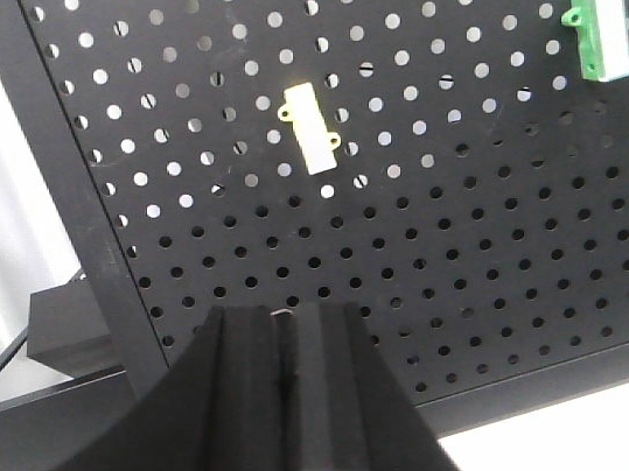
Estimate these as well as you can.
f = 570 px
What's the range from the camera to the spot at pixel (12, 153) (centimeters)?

94.9

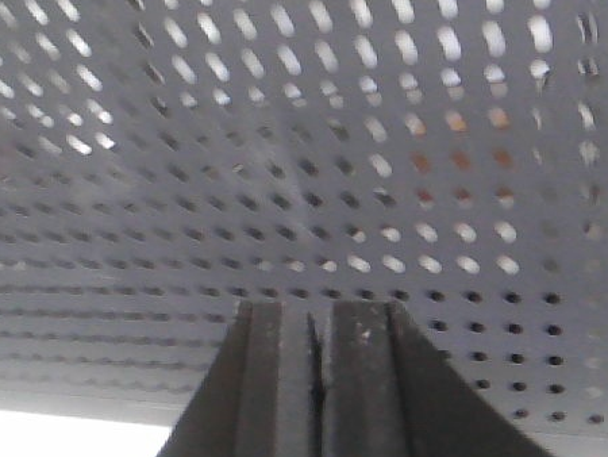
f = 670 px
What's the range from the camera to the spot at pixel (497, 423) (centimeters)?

7.7

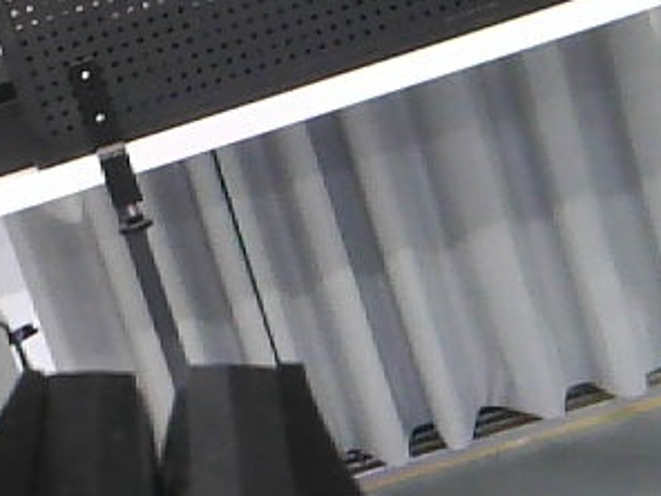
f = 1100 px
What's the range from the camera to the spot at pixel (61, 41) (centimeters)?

103.9

